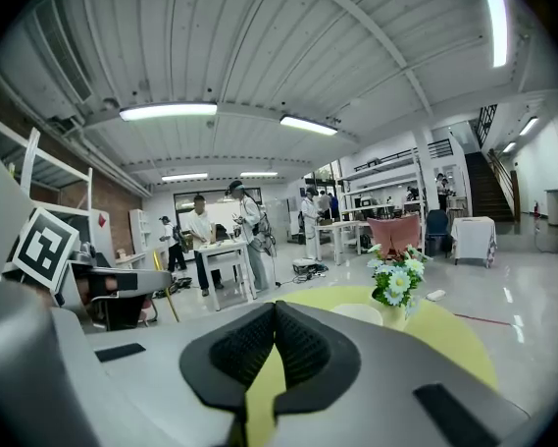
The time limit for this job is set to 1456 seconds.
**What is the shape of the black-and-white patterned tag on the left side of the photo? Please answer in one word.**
Square

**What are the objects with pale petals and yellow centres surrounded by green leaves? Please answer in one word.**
Flowers

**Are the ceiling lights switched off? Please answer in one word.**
No

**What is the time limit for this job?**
The time limit for this job is 1456 seconds.

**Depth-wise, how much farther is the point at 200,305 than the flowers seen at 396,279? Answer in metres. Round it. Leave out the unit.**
1.8

